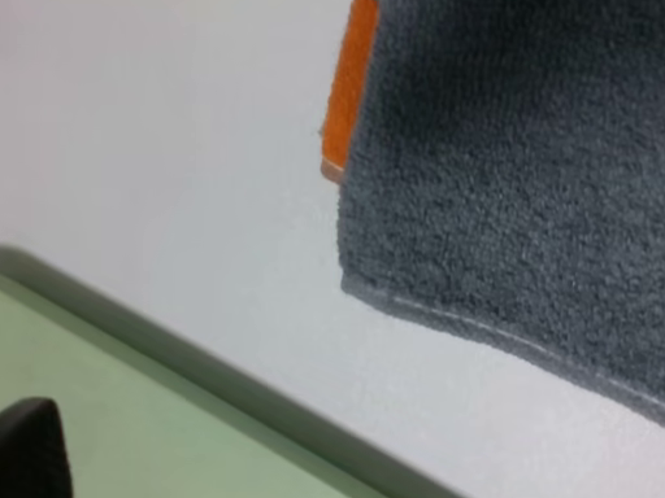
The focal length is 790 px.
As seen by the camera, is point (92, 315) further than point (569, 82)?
Yes

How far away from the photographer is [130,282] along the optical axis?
28.0cm

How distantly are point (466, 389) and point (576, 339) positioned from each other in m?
0.047

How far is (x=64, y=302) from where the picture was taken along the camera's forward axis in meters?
0.304

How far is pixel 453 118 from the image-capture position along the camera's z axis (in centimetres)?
18.1

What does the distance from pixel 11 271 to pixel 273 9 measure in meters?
0.166

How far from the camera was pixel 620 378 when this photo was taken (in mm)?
183

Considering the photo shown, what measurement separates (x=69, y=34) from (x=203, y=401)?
5.11 inches

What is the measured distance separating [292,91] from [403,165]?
0.154 ft

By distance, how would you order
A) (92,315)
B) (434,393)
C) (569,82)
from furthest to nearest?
(92,315) → (434,393) → (569,82)

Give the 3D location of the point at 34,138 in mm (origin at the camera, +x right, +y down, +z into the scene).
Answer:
(-104, -39, 281)

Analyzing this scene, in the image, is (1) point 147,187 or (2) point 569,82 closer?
(2) point 569,82

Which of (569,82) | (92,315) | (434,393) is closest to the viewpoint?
(569,82)

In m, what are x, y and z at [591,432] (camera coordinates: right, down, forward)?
(0.068, 0.048, 0.208)

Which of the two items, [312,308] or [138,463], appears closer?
[312,308]

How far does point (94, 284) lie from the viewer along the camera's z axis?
291 millimetres

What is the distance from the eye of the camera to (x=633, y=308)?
17.7cm

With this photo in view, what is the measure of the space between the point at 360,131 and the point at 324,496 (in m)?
0.133

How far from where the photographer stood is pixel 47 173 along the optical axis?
0.283 metres

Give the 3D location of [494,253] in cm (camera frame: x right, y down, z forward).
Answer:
(3.9, 0.1, 18.9)

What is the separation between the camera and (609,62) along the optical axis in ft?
0.535

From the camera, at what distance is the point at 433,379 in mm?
228

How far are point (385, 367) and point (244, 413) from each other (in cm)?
6.2
